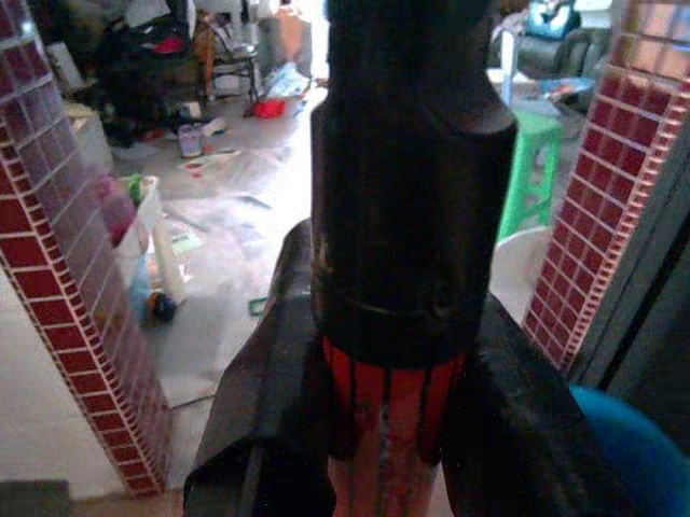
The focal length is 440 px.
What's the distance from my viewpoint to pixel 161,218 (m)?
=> Looks like 1.246 metres.
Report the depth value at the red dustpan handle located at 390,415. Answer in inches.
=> Its depth is about 2.5 inches.
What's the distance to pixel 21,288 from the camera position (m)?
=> Its depth is about 0.590 metres.
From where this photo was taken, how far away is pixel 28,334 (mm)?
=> Depth: 642 millimetres.
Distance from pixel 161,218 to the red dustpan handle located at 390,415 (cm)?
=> I'd say 130.3 centimetres.
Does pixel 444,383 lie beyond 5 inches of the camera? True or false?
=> false
